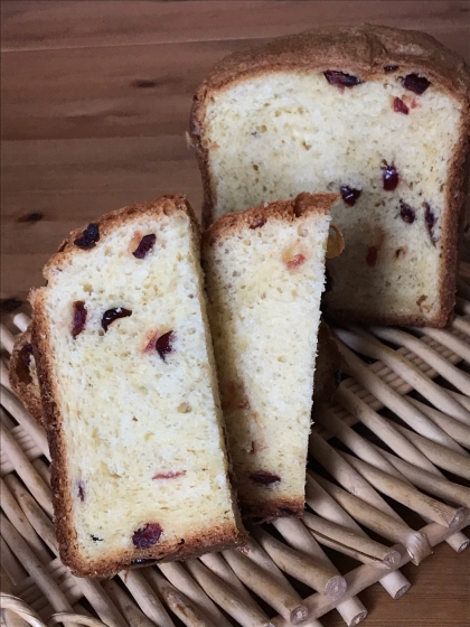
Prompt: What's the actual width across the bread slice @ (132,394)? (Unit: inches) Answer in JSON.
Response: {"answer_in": 2}

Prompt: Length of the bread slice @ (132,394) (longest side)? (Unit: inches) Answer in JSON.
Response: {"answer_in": 5}

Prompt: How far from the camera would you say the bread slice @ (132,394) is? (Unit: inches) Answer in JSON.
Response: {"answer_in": 15}

